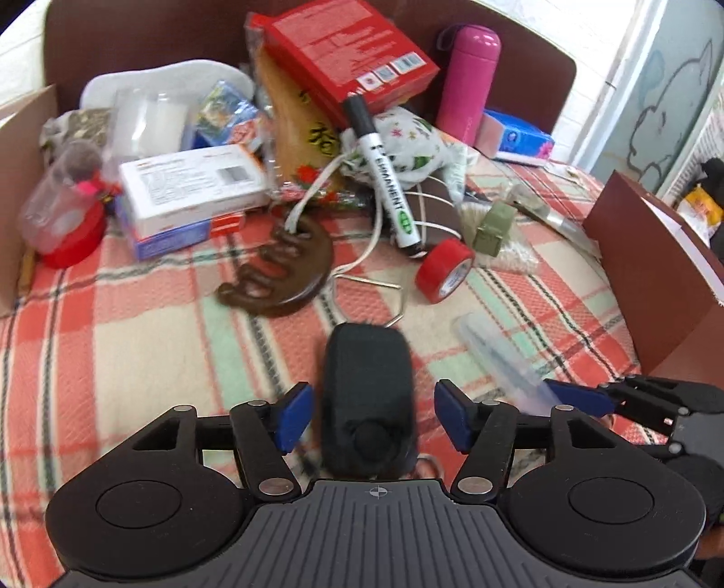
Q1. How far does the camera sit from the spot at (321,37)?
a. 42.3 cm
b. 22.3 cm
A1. b.

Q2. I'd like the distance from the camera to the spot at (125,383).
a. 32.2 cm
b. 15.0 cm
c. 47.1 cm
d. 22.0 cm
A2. b.

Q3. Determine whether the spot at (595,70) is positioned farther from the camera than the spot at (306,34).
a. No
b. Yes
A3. b.

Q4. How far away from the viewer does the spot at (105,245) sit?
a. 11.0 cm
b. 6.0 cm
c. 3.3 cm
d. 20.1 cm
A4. d.

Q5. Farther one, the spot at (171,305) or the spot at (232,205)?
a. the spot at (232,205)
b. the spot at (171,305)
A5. a.

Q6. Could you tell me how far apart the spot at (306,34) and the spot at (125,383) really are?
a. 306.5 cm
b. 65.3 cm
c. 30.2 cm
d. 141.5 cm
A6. c.

